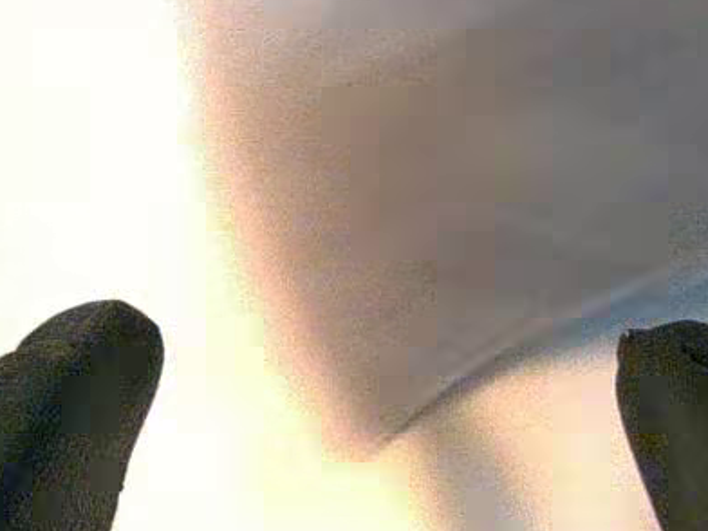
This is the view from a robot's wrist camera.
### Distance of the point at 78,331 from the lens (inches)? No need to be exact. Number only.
3

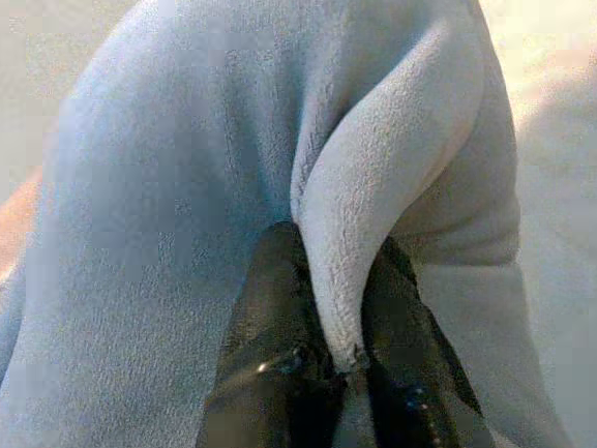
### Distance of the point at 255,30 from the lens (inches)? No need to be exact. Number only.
4

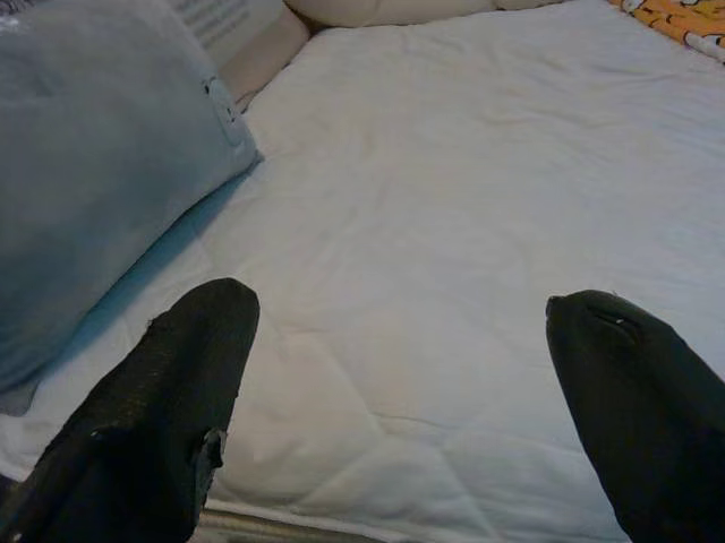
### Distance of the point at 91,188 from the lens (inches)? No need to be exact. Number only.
15

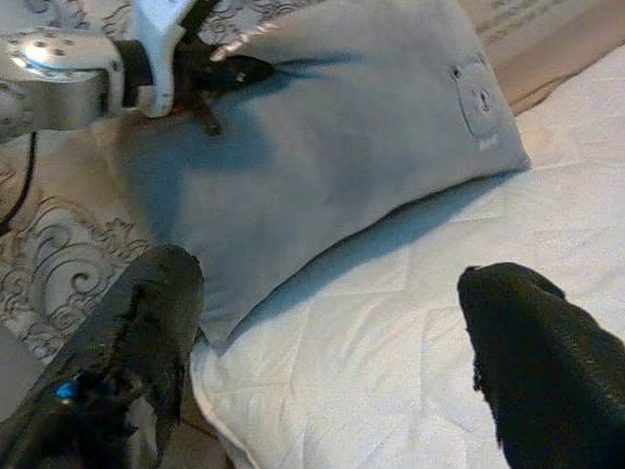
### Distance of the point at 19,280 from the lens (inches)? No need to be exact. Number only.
15

